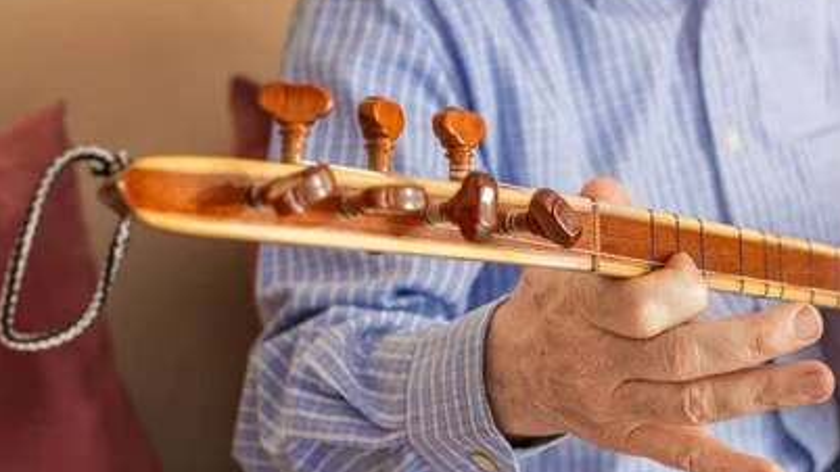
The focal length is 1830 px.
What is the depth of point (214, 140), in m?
1.540
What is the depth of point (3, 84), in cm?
143.5
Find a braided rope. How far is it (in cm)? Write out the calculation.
Location: (24, 253)
Edges: (28, 349), (99, 149)
Apparent size = √((99 − 28)² + (349 − 149)²) = 212 px
Real size ≈ 12.5 cm
Distance = focal length × real size / apparent size = 1830 × 12.5 / 212 = 107.9 cm
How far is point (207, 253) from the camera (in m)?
1.533
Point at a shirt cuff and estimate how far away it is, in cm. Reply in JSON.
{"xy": [460, 408], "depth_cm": 105.9}
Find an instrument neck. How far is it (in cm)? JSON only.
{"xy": [803, 268], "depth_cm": 104.8}
